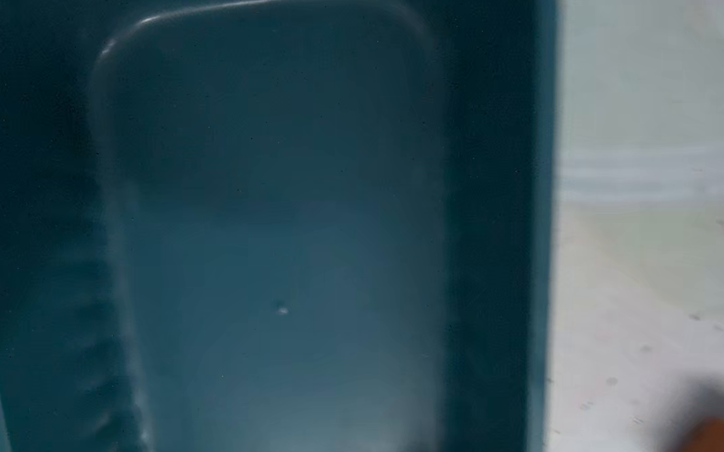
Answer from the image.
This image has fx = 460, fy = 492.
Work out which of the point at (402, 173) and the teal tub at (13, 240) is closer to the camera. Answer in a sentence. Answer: Comparing how far the point at (402, 173) and the teal tub at (13, 240) are from the camera, the nearer is the teal tub at (13, 240).
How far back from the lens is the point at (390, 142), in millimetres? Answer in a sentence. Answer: In this image, the depth of the point at (390, 142) is roughly 185 mm.
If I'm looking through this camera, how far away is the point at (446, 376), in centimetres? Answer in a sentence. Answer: The range from the camera to the point at (446, 376) is 18.7 cm.
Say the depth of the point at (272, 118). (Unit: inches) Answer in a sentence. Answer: Relative to the camera, the point at (272, 118) sits at a depth of 7.2 in.
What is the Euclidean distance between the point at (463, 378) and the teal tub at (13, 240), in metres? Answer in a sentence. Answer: A straight line from the point at (463, 378) to the teal tub at (13, 240) would be 0.165 m long.
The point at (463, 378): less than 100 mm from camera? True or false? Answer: False.
